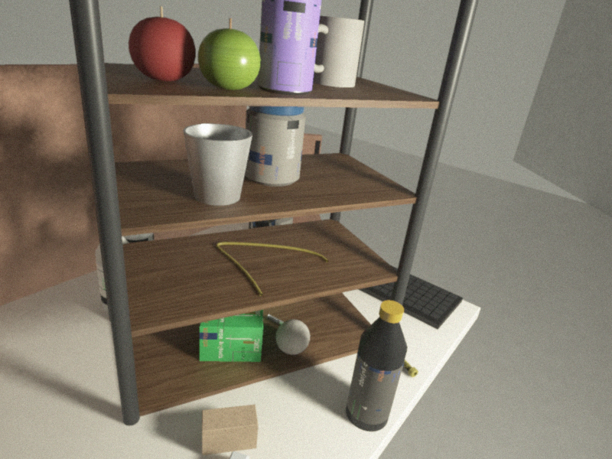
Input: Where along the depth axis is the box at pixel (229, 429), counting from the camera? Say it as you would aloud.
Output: Fifty-three centimetres
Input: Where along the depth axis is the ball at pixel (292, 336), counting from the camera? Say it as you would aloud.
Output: Sixty-eight centimetres
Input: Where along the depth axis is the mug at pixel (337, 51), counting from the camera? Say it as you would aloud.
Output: Fifty-eight centimetres
